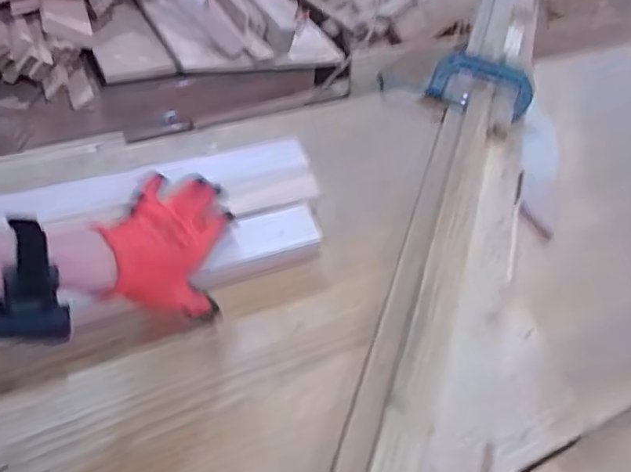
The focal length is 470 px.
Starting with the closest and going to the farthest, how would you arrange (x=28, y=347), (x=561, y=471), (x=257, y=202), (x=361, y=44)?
(x=561, y=471)
(x=28, y=347)
(x=257, y=202)
(x=361, y=44)

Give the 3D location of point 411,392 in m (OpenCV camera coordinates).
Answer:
(0.095, 0.155, 0.473)

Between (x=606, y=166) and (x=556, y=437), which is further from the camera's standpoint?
(x=606, y=166)

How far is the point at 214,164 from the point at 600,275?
1.785 ft

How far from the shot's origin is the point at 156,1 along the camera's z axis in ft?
3.62

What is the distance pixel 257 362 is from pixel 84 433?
174 millimetres

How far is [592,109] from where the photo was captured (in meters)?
0.91

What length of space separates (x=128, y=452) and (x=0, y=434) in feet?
0.40

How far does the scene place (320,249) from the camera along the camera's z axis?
60.7cm

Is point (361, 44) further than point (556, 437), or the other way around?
point (361, 44)

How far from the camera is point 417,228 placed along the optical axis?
0.61m

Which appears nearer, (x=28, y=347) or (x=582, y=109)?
(x=28, y=347)

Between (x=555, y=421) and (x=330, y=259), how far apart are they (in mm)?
302

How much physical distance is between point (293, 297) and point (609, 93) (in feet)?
2.60

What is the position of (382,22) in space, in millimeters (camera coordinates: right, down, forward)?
(198, -628, 1368)

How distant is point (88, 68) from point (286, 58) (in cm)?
42.9

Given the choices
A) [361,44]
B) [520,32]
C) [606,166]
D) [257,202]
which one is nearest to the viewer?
[257,202]

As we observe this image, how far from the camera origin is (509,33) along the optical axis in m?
0.99

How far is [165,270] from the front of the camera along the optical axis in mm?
477

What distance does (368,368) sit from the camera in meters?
0.50

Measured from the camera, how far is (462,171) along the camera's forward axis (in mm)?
691

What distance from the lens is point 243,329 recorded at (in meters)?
0.54

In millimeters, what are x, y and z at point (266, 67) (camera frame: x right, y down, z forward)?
(-115, -399, 1113)
